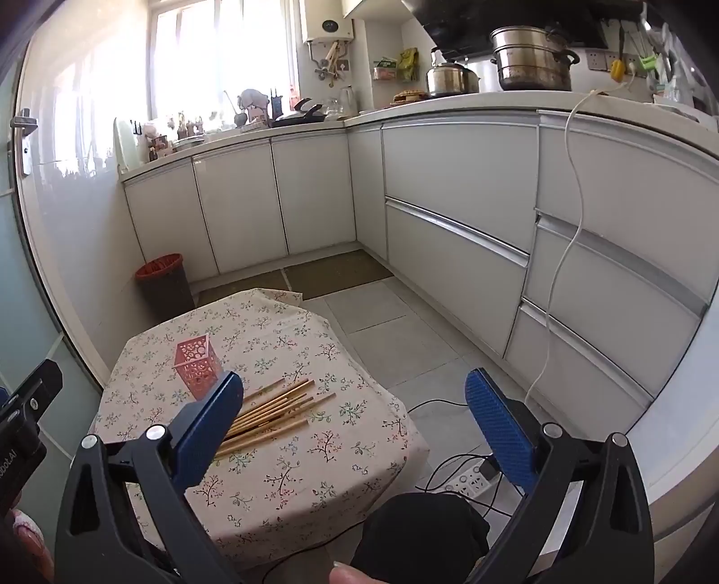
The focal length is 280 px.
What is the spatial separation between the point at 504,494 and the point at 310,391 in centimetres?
50.5

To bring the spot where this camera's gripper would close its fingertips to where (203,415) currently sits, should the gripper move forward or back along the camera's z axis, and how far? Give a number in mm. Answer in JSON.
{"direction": "back", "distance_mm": 54}

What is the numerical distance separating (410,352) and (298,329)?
1.424ft

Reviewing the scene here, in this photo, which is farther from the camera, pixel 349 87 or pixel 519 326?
pixel 349 87

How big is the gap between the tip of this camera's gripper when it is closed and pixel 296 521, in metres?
0.327

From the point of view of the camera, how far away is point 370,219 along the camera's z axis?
4.435 feet

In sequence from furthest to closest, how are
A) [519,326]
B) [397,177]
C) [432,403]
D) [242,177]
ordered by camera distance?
[242,177]
[397,177]
[432,403]
[519,326]

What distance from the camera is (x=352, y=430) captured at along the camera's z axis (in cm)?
40.1

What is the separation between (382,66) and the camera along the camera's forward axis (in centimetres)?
125.5

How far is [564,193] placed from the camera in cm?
39.2

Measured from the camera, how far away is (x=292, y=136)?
119.3 cm

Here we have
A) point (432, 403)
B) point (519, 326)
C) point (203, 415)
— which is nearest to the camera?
point (203, 415)

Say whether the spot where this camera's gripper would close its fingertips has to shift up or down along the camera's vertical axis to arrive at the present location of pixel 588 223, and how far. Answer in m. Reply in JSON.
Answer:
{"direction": "up", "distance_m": 0.169}

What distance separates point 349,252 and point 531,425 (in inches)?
63.88

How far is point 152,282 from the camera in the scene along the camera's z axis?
99.0 cm

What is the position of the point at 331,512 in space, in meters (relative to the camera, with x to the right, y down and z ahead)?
(-0.034, 0.314, 0.313)

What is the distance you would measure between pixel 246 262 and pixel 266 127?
0.870 meters

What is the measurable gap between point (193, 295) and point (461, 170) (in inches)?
56.44

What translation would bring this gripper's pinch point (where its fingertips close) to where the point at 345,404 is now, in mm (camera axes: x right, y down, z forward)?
(-17, 146, 317)

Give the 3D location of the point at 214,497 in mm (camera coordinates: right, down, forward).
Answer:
(-209, 299, 291)

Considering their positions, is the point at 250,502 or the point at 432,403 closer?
the point at 250,502

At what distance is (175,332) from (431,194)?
34.78 inches

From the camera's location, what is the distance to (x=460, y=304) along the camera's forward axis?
2.822 feet

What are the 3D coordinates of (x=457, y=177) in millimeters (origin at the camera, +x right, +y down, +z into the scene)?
(289, -336, 691)

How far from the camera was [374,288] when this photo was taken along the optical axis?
1.295m

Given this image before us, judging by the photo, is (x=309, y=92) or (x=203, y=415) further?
(x=309, y=92)

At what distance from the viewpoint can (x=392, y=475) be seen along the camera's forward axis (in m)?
0.348
